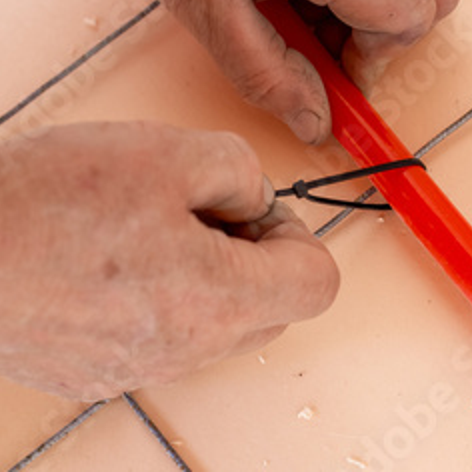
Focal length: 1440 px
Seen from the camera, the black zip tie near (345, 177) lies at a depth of 570 millimetres.
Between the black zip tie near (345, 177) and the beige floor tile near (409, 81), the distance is 59 millimetres.
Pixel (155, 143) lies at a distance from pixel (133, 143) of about 8 millimetres.
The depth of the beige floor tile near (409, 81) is 605 millimetres.
